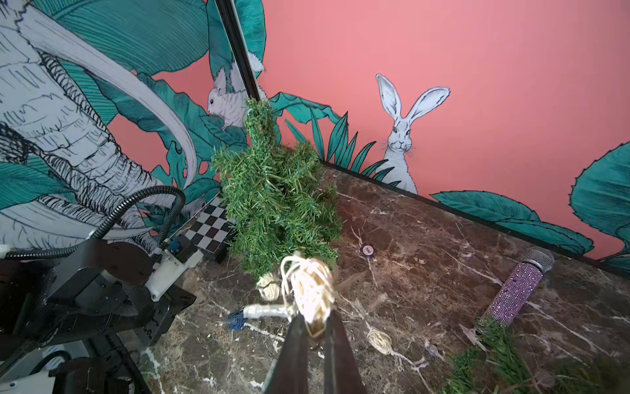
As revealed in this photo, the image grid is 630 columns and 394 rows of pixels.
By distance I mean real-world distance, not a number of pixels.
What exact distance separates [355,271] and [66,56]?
73.4 cm

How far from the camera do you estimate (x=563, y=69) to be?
358 mm

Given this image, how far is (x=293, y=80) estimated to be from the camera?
68.9 cm

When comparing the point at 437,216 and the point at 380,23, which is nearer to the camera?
the point at 380,23

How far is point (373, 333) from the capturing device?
18.01 inches

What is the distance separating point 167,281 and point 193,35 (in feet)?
1.989

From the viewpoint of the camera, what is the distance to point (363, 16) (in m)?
0.474

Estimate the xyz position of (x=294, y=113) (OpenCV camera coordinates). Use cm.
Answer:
(-6.1, -29.1, 77.6)

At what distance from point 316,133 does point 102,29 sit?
562 mm

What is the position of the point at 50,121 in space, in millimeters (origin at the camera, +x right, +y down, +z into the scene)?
(-527, -152, 444)

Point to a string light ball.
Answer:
[310, 290]

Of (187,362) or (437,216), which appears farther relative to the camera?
(437,216)

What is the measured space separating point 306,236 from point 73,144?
55.4cm

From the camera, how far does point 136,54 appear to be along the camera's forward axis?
516 millimetres

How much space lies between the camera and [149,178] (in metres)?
0.631

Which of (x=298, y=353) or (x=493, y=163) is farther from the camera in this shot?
(x=493, y=163)

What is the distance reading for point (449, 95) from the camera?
474 mm

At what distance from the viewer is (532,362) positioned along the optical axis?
0.395 meters
